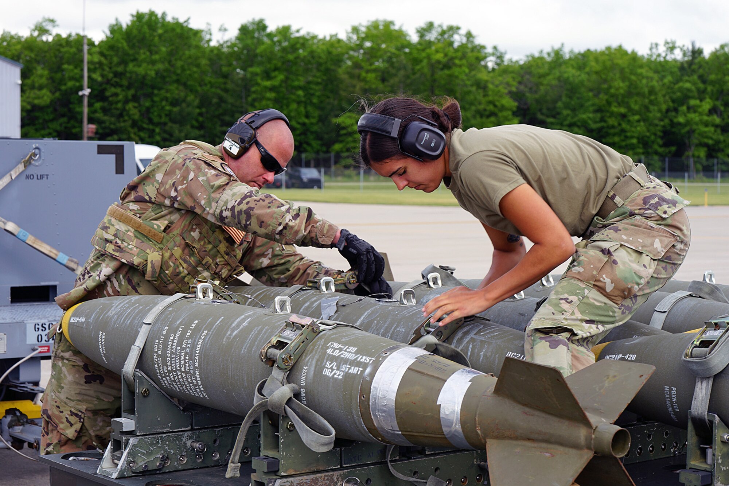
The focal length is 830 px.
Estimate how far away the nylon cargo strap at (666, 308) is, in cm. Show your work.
Edge pixels: (686, 291), (650, 326)
True span ≈ 24.5 cm
Apparent span = √((686 − 650)² + (326 − 291)²) = 50 px
Distance from the camera = focal length × true span ÷ apparent span = 830 × 24.5 ÷ 50 = 406.7 cm
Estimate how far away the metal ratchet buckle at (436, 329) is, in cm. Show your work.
Edge pixels: (408, 344), (464, 317)
True span ≈ 25.2 cm
Apparent span = √((464 − 408)² + (344 − 317)²) = 62 px
Distance from the camera = focal length × true span ÷ apparent span = 830 × 25.2 ÷ 62 = 337.4 cm
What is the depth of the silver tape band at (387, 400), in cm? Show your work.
Edge pixels: (407, 346), (390, 442)
True span ≈ 32.3 cm
Apparent span = √((407 − 390)² + (442 − 346)²) = 97 px
Distance from the camera = focal length × true span ÷ apparent span = 830 × 32.3 ÷ 97 = 276.4 cm
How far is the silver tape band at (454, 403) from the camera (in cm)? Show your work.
Edge pixels: (469, 368), (456, 447)
True span ≈ 25.3 cm
Apparent span = √((469 − 456)² + (447 − 368)²) = 80 px
Distance from the camera = focal length × true span ÷ apparent span = 830 × 25.3 ÷ 80 = 262.5 cm
